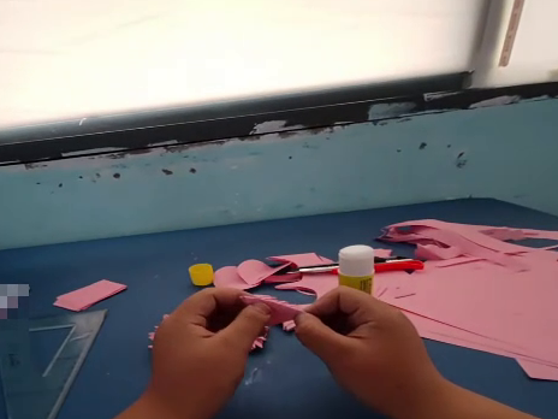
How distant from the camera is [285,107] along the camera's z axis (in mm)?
739

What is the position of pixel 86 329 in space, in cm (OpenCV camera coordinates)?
(-21.4, 17.5, 37.1)

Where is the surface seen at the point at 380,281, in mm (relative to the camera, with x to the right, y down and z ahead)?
(120, 116, 453)

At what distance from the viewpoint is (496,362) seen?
0.30 m

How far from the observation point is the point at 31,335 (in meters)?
0.37

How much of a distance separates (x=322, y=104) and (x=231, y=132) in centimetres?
17.0

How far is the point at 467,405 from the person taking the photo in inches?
7.47

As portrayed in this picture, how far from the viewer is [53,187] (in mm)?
729

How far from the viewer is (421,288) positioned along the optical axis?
42.8 centimetres

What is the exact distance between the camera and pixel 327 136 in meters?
0.78

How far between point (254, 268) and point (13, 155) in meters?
0.57

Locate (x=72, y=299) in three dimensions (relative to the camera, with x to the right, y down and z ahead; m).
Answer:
(-0.270, 0.153, 0.445)

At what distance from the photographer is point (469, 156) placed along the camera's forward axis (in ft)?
2.75

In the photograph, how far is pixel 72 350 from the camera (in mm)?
332
